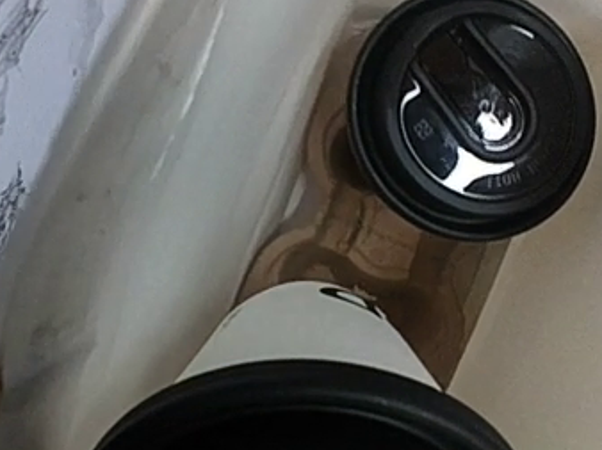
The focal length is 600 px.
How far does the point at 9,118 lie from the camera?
409 mm

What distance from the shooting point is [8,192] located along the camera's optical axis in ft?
1.321

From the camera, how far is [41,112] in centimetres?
40.0

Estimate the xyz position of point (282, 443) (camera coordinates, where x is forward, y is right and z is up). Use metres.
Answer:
(0.078, -0.003, -0.030)

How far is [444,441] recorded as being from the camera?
8.1 centimetres

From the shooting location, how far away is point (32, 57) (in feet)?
1.338

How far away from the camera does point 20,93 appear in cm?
40.8

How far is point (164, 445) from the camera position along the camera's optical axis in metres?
0.082

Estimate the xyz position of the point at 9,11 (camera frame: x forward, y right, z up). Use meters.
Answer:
(0.421, -0.228, 0.174)

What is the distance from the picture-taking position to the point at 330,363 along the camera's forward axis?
8.5 cm

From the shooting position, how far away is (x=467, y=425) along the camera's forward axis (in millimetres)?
82

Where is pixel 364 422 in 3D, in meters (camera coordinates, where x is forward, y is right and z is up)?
(0.082, 0.009, -0.028)
